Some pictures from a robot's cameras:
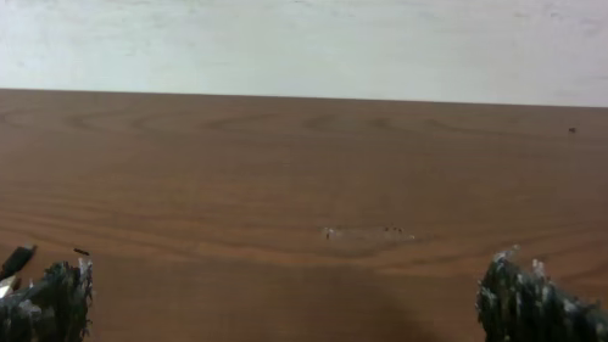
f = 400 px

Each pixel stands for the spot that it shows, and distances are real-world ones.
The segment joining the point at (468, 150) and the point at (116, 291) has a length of 0.418 m.
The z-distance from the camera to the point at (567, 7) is 0.546 m.
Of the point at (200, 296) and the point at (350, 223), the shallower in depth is the point at (200, 296).
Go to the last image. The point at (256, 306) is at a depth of 0.292 m.
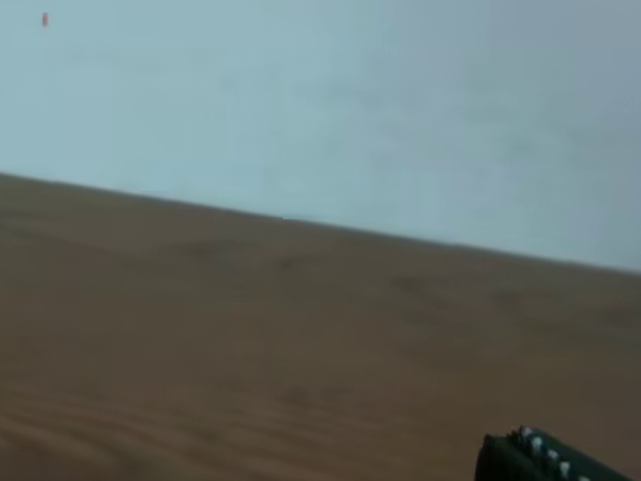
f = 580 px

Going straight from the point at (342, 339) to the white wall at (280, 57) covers 0.274 m.
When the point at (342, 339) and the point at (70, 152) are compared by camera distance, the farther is the point at (70, 152).
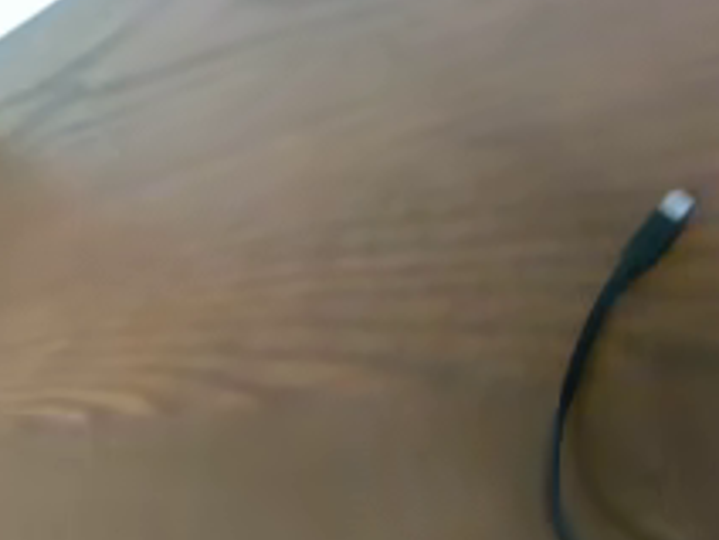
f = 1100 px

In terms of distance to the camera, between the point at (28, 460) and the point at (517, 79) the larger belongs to the point at (28, 460).
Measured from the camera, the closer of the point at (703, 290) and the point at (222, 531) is the point at (703, 290).
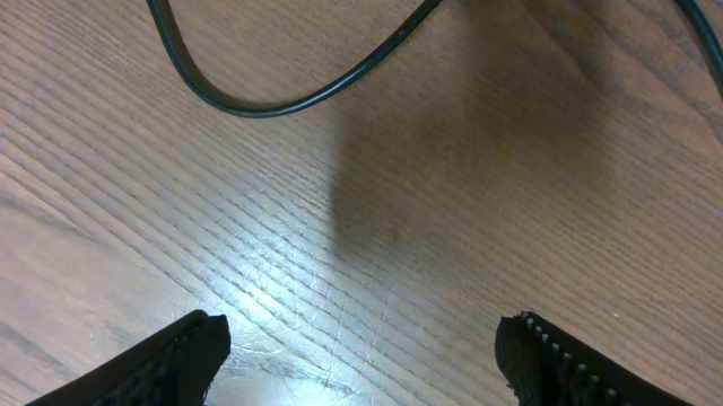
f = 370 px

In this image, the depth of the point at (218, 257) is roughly 0.176 m.
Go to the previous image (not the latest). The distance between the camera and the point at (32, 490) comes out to 0.590 m.
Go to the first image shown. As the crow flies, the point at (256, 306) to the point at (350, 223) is 0.124 m.
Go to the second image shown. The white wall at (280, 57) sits 0.554 m from the camera.
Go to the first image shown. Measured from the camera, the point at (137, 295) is 0.293 m away.
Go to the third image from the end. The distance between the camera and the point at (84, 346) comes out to 0.373 m.
